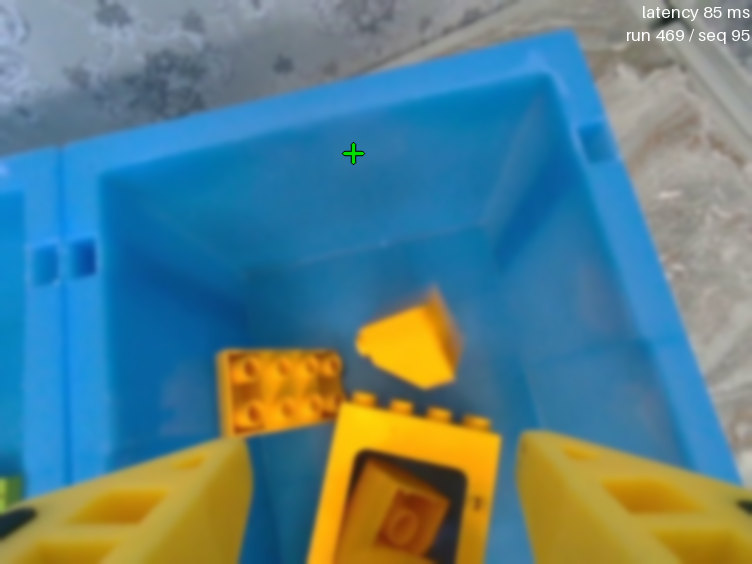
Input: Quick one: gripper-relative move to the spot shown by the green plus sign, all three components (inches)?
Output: left: 0.3, up: 1.8, forward: 3.2
